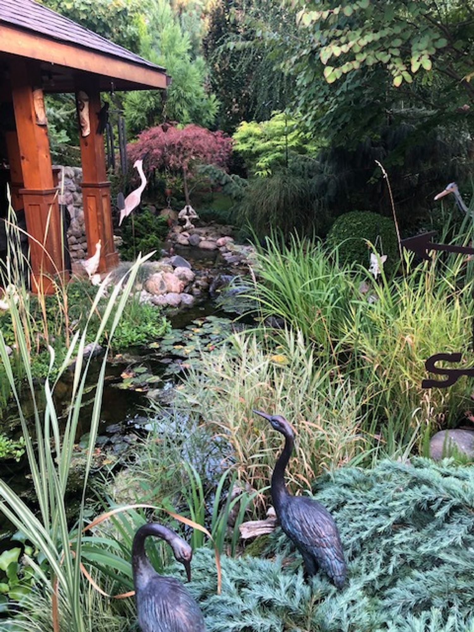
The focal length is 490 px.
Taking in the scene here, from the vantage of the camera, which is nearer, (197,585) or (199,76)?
(197,585)

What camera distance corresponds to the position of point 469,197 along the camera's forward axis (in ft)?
15.5

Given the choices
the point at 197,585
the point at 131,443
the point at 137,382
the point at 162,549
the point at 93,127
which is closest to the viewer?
the point at 197,585

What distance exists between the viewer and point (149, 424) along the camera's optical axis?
9.09ft

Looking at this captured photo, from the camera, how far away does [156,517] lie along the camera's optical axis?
175cm

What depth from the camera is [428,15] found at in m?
3.16

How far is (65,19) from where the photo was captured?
16.4 ft

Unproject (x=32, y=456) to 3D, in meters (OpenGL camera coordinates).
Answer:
(-0.42, -0.29, -1.01)

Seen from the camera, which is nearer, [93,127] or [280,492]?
[280,492]

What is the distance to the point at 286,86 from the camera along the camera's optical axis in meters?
6.59

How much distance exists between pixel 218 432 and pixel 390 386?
74cm

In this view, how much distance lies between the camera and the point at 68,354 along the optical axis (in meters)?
1.01

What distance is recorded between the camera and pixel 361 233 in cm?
453

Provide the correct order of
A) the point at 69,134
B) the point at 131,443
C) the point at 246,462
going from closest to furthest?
the point at 246,462, the point at 131,443, the point at 69,134

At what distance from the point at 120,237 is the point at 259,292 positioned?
4.74m

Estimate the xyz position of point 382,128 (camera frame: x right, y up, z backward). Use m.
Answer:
(1.49, 1.92, -5.01)

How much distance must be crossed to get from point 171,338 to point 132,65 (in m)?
2.75

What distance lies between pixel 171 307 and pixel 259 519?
3.41 metres

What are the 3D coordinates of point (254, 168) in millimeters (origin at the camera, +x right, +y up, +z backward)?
(315, 2701, -8969)

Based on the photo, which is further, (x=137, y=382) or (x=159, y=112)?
(x=159, y=112)

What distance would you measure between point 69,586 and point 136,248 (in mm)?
6086

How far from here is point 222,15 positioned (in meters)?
10.6

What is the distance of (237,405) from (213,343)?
1887mm
